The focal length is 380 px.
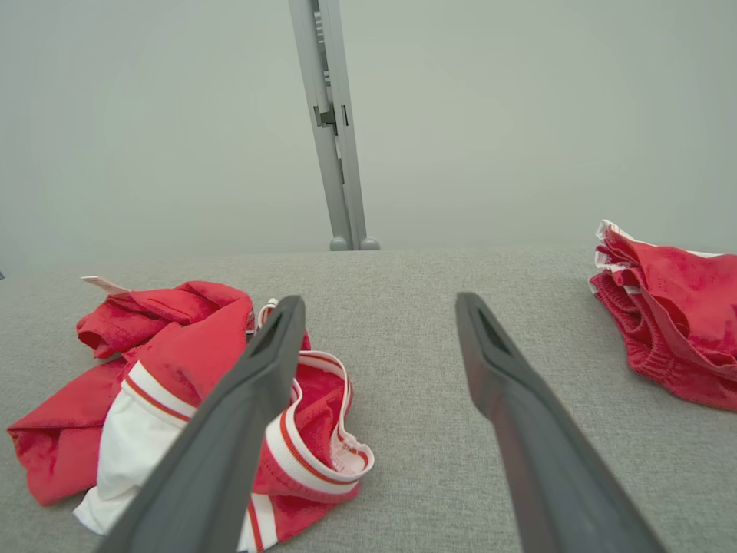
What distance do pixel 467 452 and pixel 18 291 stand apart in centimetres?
62.4

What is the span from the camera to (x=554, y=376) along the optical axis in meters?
0.274

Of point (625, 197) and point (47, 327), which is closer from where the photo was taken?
point (47, 327)

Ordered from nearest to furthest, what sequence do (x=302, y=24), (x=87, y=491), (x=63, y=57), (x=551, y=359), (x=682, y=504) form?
(x=682, y=504) → (x=87, y=491) → (x=551, y=359) → (x=302, y=24) → (x=63, y=57)

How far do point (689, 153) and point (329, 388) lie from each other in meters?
0.732

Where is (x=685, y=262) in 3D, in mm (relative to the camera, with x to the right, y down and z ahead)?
(251, -11, 295)

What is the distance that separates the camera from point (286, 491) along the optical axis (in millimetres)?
197

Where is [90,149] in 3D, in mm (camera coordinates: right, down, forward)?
(-601, -275, 795)

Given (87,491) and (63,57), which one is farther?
(63,57)

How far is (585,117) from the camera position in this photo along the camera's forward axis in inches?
24.33

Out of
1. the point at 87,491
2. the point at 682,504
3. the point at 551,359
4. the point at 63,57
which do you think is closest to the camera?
the point at 682,504

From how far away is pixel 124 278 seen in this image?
1.611ft

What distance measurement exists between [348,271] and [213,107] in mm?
501

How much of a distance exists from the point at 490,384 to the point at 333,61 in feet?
2.224

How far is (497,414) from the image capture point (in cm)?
8.0

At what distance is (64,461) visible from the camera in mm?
237

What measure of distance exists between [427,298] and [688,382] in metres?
0.204

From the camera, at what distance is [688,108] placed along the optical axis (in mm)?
587

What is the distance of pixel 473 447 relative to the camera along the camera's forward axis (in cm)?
23.7

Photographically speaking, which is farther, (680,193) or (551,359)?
(680,193)

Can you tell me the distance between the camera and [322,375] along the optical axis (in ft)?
0.839

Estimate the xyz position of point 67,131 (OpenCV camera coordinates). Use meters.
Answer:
(-0.643, -0.310, 0.780)

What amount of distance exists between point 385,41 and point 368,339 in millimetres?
516
